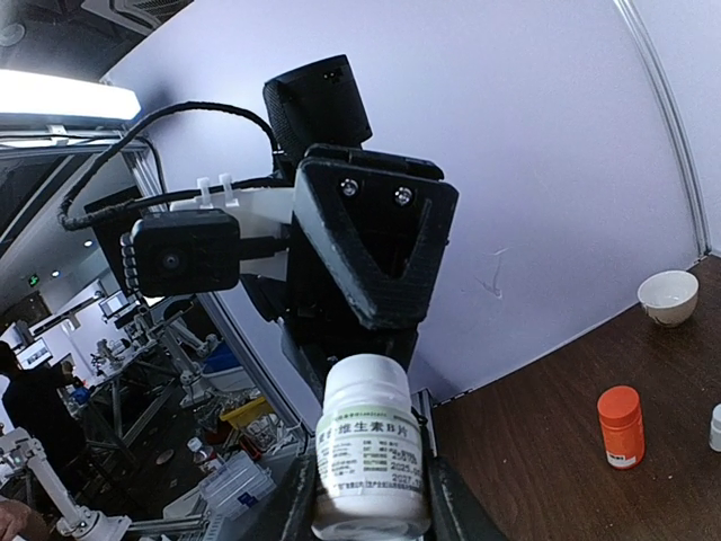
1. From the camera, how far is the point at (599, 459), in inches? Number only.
15.8
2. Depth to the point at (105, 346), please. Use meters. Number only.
3.113
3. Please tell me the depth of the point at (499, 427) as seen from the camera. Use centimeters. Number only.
56.4
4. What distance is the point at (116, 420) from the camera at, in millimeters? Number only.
2860
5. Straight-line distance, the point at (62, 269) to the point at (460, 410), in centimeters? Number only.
482.8
